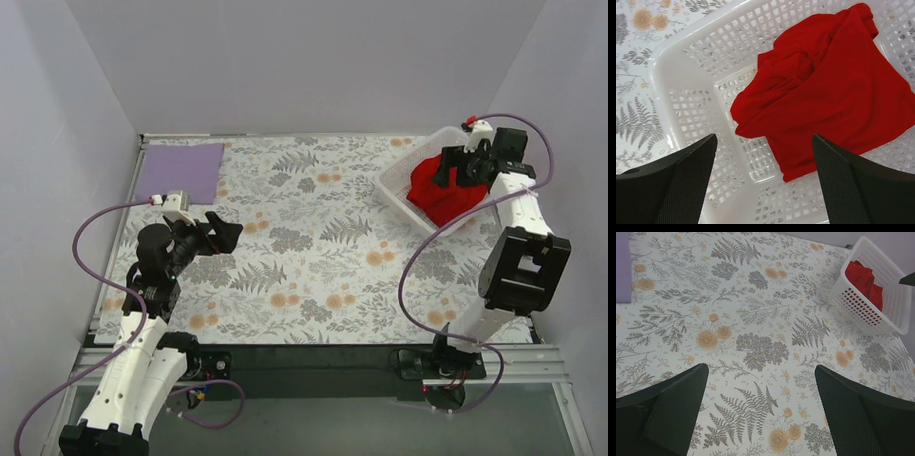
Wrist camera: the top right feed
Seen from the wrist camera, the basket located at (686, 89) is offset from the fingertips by 0.113 m to the left.
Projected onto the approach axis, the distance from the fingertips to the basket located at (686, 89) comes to 0.114 m.
